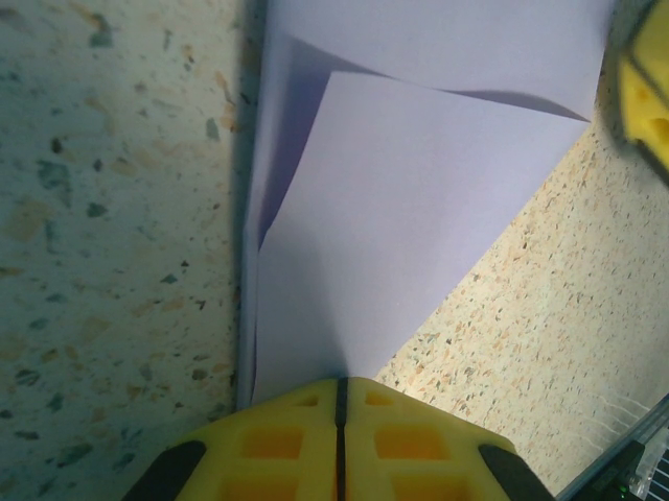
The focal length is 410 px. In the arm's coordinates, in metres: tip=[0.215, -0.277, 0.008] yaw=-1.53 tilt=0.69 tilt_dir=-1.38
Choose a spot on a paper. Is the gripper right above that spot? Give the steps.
Paper: at (414, 122)
Spot straight below the gripper: (335, 395)
Error right in the picture ~ 0.020 m
Error up in the picture ~ 0.059 m
Picture right, in the arm's axes = (cos(yaw), sin(yaw)) = (cos(-1.53), sin(-1.53)) = (0.041, -0.999)
Picture up, in the arm's axes = (-sin(yaw), cos(yaw)) = (0.999, 0.041)
Move = error right * picture right + error up * picture up = 0.020 * (0.041, -0.999) + 0.059 * (0.999, 0.041) = (0.060, -0.018) m
New position = tip + move = (0.215, -0.277) + (0.060, -0.018) = (0.275, -0.295) m
Length of the move = sqrt(0.060**2 + (-0.018)**2) = 0.063 m
Lined up (within 0.02 m)? 0.063 >= 0.02, so no
